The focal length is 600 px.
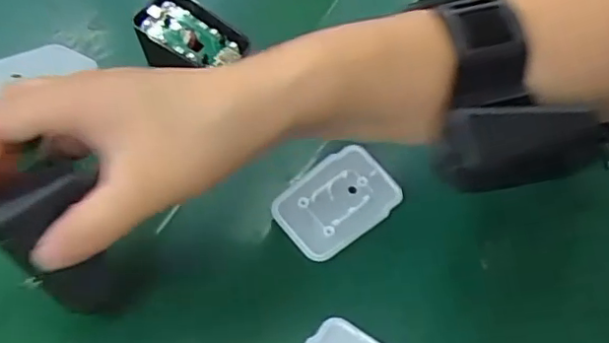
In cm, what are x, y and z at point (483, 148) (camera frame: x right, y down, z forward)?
(7.2, -0.9, 24.2)

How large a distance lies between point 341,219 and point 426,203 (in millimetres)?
51

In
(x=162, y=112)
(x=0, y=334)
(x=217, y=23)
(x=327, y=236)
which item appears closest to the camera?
(x=162, y=112)

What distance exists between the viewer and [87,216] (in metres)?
0.233

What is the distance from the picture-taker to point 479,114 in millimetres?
252

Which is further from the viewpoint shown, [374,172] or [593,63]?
[374,172]

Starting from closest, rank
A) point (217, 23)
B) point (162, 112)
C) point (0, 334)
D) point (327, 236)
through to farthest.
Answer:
point (162, 112) → point (0, 334) → point (327, 236) → point (217, 23)

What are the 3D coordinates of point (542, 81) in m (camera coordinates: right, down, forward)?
(0.106, -0.040, 0.268)

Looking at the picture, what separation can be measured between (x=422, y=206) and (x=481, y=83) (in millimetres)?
92

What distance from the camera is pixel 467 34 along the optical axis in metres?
0.260

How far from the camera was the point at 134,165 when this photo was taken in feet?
0.745

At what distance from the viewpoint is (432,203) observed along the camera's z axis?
336 millimetres

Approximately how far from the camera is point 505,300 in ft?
1.021

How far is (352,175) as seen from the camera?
338mm

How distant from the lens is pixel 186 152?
22.8 centimetres

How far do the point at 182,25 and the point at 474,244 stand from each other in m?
0.224

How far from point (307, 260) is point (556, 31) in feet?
0.526

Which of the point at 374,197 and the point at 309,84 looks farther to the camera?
the point at 374,197

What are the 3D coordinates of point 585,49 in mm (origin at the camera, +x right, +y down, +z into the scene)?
(124, -54, 265)

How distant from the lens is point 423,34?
0.838 ft

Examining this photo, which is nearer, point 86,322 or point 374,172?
point 86,322

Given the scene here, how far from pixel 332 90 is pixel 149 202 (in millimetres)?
84
